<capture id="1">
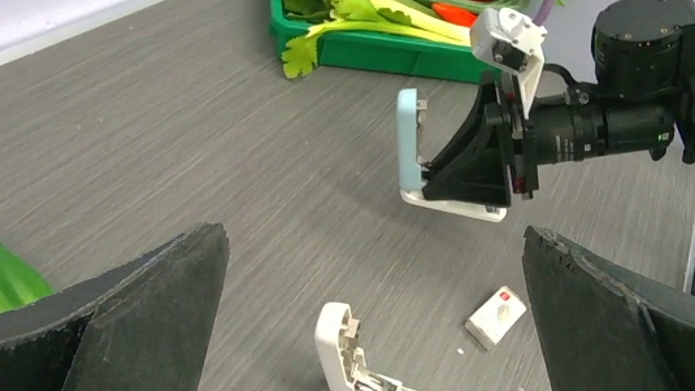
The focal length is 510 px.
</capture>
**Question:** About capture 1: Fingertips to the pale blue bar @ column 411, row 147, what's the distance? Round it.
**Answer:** 29 cm

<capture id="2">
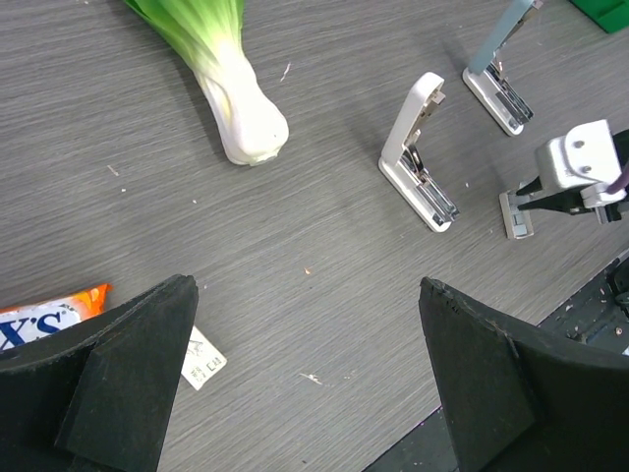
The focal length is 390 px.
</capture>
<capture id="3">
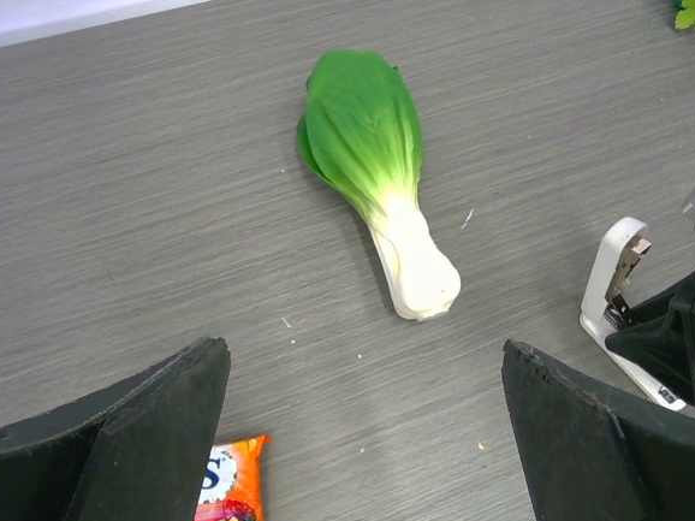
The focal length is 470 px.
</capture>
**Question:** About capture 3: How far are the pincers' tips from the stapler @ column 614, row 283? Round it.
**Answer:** 26 cm

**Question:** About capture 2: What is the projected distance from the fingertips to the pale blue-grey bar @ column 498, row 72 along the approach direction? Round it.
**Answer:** 35 cm

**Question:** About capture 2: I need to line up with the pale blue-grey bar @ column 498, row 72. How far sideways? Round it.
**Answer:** right: 22 cm

